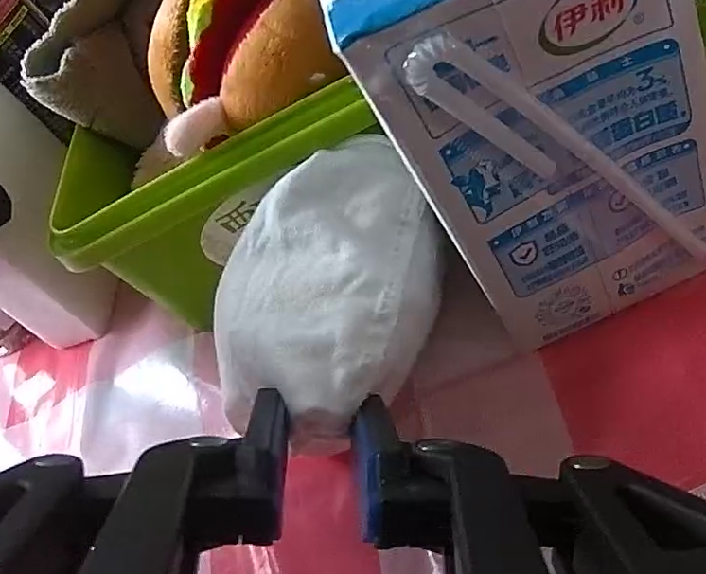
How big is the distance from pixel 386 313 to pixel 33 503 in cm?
7.7

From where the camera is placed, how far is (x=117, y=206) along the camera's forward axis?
0.640ft

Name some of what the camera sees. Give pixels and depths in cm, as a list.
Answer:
- milk carton [553, 100]: 12.6 cm

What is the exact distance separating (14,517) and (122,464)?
17.4 centimetres

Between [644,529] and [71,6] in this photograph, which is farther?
[71,6]

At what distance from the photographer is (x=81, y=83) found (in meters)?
0.227

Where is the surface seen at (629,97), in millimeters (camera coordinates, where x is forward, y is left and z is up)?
(127, -54, 36)

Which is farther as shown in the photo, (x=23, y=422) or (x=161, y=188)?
(x=23, y=422)

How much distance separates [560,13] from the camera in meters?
0.111

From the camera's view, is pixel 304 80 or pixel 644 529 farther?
pixel 304 80

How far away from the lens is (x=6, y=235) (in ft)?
0.800

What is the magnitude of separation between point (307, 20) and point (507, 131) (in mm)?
73

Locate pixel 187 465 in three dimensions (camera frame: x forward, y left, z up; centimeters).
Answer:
(8.8, 2.1, -2.3)

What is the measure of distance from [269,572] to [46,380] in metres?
0.155

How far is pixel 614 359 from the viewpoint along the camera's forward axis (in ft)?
0.563

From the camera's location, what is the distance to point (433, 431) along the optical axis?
0.609 feet

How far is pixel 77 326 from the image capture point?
0.276 meters

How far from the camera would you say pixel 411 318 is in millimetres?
138
